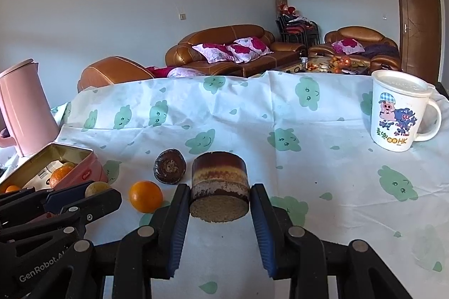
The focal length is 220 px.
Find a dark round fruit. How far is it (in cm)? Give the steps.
Pixel: (169, 167)
Opposite edges: (169, 149), (169, 184)
Apparent size = 184 − 149 = 35 px
Real size ≈ 4.1 cm
Depth = focal length × real size ÷ apparent size = 220 × 4.1 ÷ 35 = 25.8 cm
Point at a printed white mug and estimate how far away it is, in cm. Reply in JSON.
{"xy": [400, 95], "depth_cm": 19.6}
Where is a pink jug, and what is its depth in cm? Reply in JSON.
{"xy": [32, 125], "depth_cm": 36.8}
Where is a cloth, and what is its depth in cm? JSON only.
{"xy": [299, 132], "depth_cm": 31.3}
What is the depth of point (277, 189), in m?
0.212
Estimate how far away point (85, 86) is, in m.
1.525
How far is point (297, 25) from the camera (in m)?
3.427
